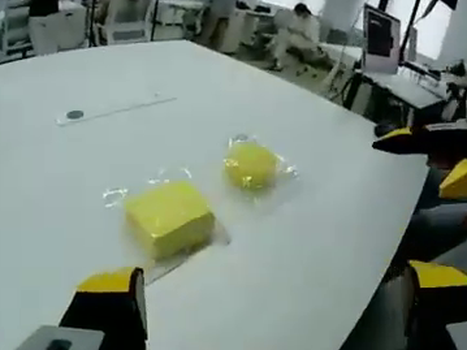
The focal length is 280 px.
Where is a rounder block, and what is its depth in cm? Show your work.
Position in the image: (250, 167)
Opposite edges: (225, 158), (277, 175)
Size in pixels = sqrt((277 - 225)^2 + (175 - 158)^2) = 55 px
Physical size ≈ 8.4 cm
Depth = focal length * physical size / size in pixels = 280 * 8.4 / 55 = 42.8 cm
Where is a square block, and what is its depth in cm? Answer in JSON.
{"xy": [169, 219], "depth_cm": 27.7}
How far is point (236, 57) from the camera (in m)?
4.20
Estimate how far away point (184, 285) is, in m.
0.25
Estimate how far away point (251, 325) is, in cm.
22.9
